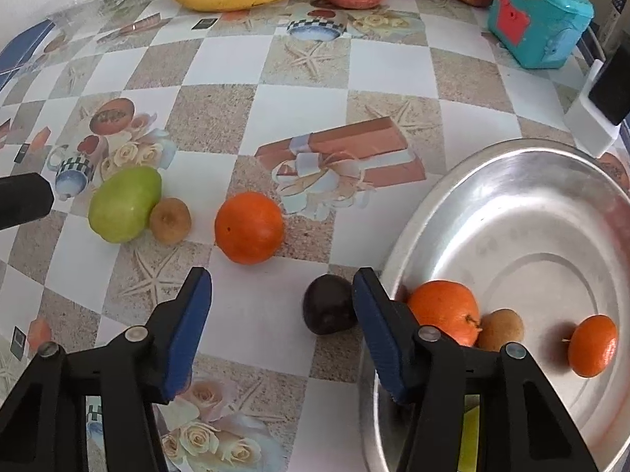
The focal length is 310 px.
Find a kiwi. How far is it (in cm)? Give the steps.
Position in the image: (169, 222)
Opposite edges: (154, 237), (186, 205)
Size in pixels = √((186 - 154)² + (237 - 205)²) = 45 px
Physical size ≈ 2.6 cm
Distance from the camera = focal length × physical size / size in pixels = 310 × 2.6 / 45 = 17.9 cm
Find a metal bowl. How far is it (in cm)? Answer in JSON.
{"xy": [527, 222], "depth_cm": 14.6}
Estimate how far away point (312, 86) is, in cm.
21.5
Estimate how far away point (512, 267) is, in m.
0.140
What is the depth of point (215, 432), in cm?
12.8
